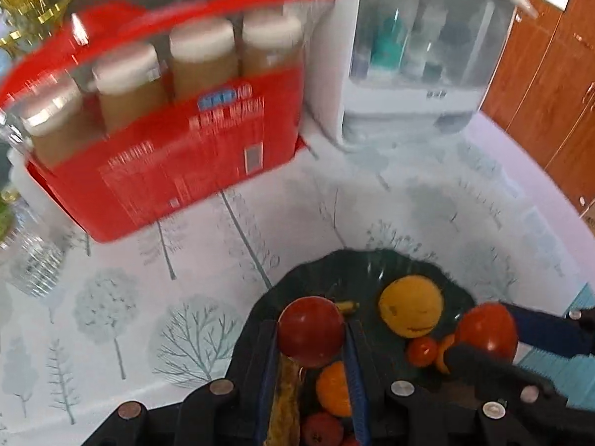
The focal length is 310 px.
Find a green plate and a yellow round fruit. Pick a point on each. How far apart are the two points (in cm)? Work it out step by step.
Green plate: at (358, 276), depth ≈ 28.0 cm
Yellow round fruit: at (411, 303), depth ≈ 23.3 cm
Difference across the image ≈ 4.0 cm
Depth difference = 28.0 - 23.3 = 4.7 cm
Distance = √(difference across the image² + depth difference²) = √(4.0² + 4.7²) = 6.2 cm
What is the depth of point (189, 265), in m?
0.297
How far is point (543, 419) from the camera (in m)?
0.064
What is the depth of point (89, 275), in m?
0.283
